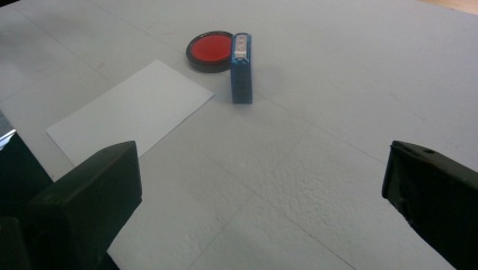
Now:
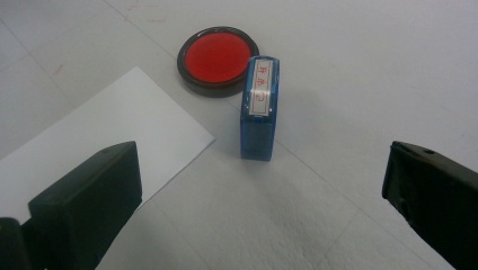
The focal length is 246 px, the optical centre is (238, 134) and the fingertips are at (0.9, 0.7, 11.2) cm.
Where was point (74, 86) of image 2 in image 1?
[113, 73]
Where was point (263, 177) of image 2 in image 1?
[247, 112]
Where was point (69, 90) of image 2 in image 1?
[110, 76]
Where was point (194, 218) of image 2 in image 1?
[203, 138]
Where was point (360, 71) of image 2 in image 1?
[310, 52]
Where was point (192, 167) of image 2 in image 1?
[200, 111]
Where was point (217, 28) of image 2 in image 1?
[213, 31]
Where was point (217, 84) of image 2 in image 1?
[214, 62]
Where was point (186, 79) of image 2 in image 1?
[193, 61]
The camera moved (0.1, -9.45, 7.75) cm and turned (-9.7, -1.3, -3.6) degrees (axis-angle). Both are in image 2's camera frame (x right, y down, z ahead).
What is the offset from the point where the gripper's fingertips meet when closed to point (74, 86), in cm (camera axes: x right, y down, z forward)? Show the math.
Match in image 1: (113, 73)
Lens distortion: small
Corrected for the turn = (113, 73) rotated by (9.7, 1.3, 3.6) degrees = (118, 19)
Disparity in y = 19 - 86 = -67 px
Pixels from centre = 19 - 134 = -115 px
Depth = (focal length * move down - pixels from centre * move ahead) / disparity = (246 * (-9.45) - (-115) * 7.75) / (-67) = (-2324.7 - (-891.25)) / (-67) = -1433.45 / (-67) = 21.4 cm
Right of the camera: about -14.4 cm
Down from the camera: about -4.3 cm
Offset = (right, down, depth) - fingertips = (-14.4, -4.3, 21.4) - (0.9, 0.7, 11.2) = (-15.3, -5.0, 10.2) cm
Would closing now pinch that exact spot? no
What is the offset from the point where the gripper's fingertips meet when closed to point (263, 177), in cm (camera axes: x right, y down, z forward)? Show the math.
Match in image 1: (247, 112)
Lens distortion: small
Corrected for the turn = (247, 112) rotated by (9.7, 1.3, 3.6) degrees = (256, 70)
Disparity in y = 70 - 177 = -107 px
Pixels from centre = 70 - 134 = -64 px
Depth = (focal length * move down - pixels from centre * move ahead) / disparity = (246 * (-9.45) - (-64) * 7.75) / (-107) = (-2324.7 - (-496)) / (-107) = -1828.7 / (-107) = 17.1 cm
Right of the camera = (x - centre x) * depth / focal length = (263 - 238) * 17.1 / 246 = 1.7 cm
Down from the camera = (y - centre y) * depth / focal length = (177 - 134) * 17.1 / 246 = 3.0 cm
Offset = (right, down, depth) - fingertips = (1.7, 3.0, 17.1) - (0.9, 0.7, 11.2) = (0.8, 2.3, 5.9) cm
Would closing now pinch that exact spot? no
